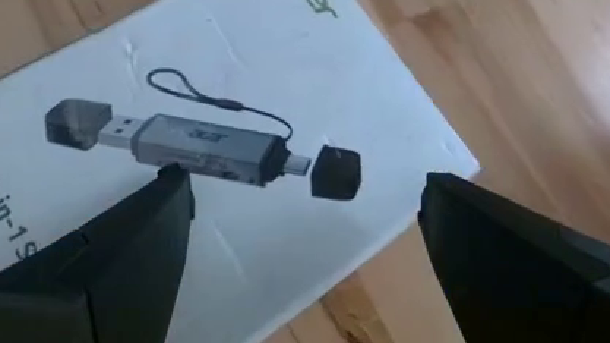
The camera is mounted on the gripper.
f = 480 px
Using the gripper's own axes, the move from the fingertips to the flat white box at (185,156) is 0.031 m left, 0.001 m up and 0.012 m forward.
